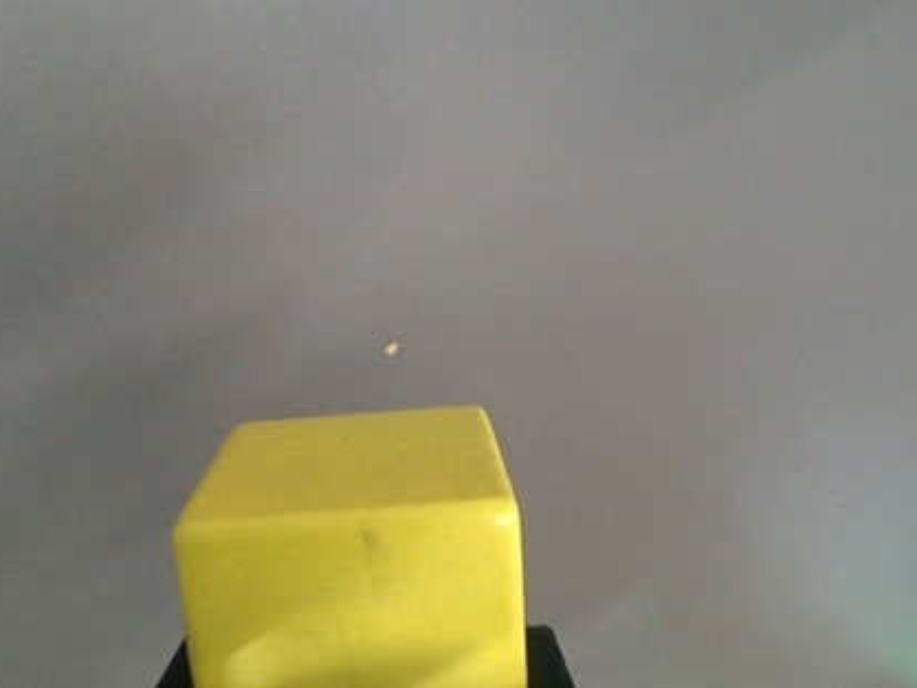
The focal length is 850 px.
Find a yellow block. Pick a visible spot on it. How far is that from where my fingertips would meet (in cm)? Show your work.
Where the fingertips would meet: at (373, 662), depth ≈ 16.4 cm
Yellow block: at (352, 605), depth ≈ 12.1 cm
Forward = object depth - fingertip depth = 12.1 - 16.4 = -4.3 cm
Right of the fingertips ≈ 0.0 cm
Down from the fingertips ≈ -2.4 cm
Total distance = √(forward² + right² + down²) = √((-4.3)² + 0.0² + (-2.4)²) = 4.9 cm
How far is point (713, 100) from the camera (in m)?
0.356
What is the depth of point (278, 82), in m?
0.317
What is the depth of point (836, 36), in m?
0.355
